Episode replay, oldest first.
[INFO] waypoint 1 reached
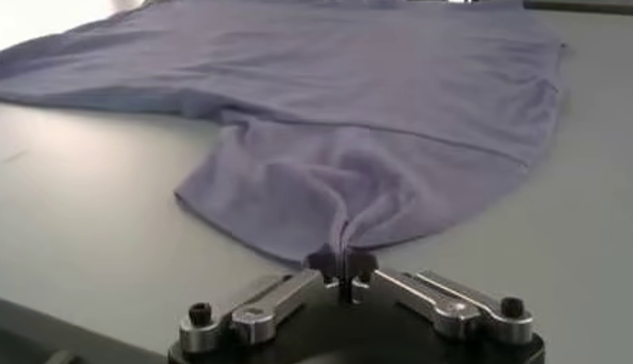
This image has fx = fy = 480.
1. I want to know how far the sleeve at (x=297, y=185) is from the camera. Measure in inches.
11.2 inches
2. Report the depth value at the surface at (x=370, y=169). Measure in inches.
11.8 inches
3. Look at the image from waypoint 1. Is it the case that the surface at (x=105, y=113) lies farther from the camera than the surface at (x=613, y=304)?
Yes
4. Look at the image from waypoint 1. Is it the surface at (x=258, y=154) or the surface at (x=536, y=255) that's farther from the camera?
The surface at (x=258, y=154)
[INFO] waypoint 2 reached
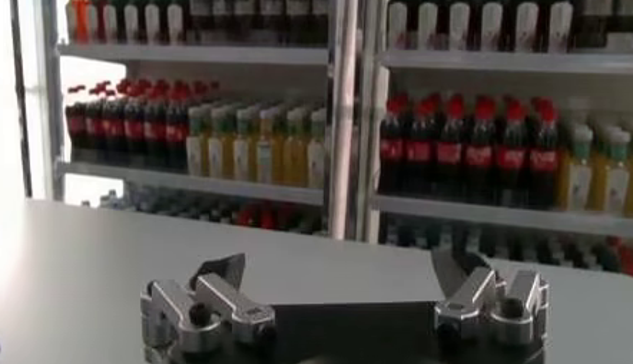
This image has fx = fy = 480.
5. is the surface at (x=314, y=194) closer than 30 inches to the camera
No
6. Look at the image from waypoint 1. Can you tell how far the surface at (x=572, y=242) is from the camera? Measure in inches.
10.0 inches
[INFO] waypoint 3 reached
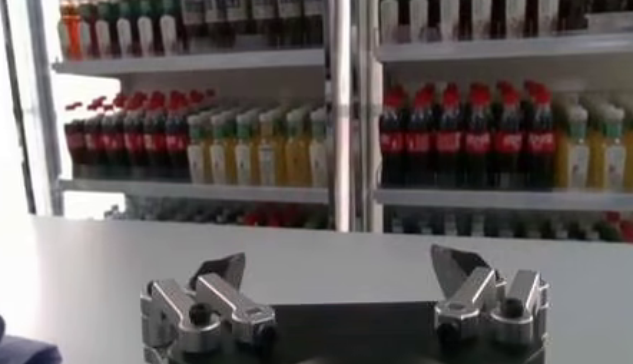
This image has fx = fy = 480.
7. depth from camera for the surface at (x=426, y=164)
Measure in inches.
46.3 inches
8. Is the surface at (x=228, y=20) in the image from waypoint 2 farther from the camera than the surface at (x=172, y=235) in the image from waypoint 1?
Yes
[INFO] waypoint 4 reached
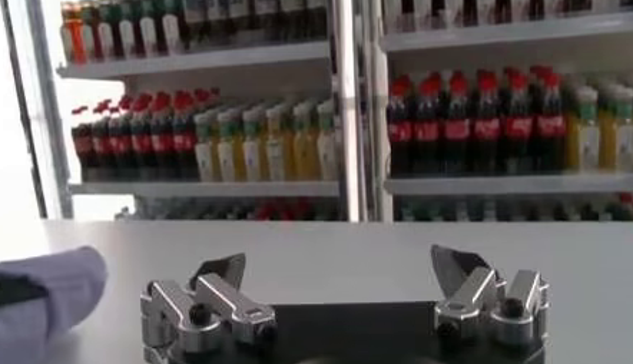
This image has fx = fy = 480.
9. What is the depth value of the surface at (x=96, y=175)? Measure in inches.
58.1 inches
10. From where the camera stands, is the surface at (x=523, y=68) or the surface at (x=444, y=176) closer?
The surface at (x=444, y=176)
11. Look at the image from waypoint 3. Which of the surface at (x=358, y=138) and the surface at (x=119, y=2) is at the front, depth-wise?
The surface at (x=358, y=138)
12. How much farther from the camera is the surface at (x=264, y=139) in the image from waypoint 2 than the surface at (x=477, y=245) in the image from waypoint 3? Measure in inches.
24.7 inches
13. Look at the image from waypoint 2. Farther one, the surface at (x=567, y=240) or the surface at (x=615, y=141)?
The surface at (x=567, y=240)
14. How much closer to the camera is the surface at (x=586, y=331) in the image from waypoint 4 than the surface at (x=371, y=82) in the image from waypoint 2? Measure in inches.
28.4 inches
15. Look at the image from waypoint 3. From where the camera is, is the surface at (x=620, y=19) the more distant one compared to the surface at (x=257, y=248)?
Yes
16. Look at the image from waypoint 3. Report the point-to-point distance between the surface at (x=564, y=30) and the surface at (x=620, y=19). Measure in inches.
4.4 inches
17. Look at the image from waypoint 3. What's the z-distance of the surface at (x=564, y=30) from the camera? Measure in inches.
41.9 inches
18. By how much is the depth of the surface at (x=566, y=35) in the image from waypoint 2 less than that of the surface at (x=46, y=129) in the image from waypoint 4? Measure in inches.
47.2 inches
